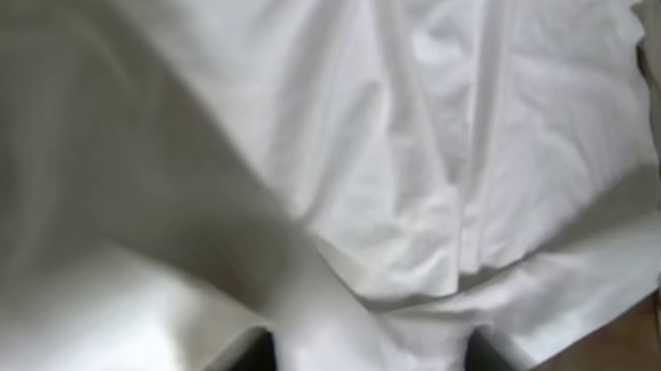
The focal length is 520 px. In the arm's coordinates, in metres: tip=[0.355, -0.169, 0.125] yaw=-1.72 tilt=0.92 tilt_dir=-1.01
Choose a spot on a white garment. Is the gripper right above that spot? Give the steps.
White garment: pixel (199, 54)
Spot straight below the gripper: (120, 282)
Offset right in the picture: about 0.028 m
Offset up in the picture: about 0.091 m
Picture right, in the arm's axes = (cos(yaw), sin(yaw)) = (cos(-1.72), sin(-1.72)) = (-0.149, -0.989)
Picture up, in the arm's axes = (-sin(yaw), cos(yaw)) = (0.989, -0.149)
Move = offset right * picture right + offset up * picture up = 0.028 * (-0.149, -0.989) + 0.091 * (0.989, -0.149) = (0.086, -0.041) m
New position = tip + move = (0.355, -0.169) + (0.086, -0.041) = (0.441, -0.210) m
Length of the move = sqrt(0.086^2 + (-0.041)^2) = 0.095 m
Lined up (within 0.02 m)? 0.095 >= 0.02, so no
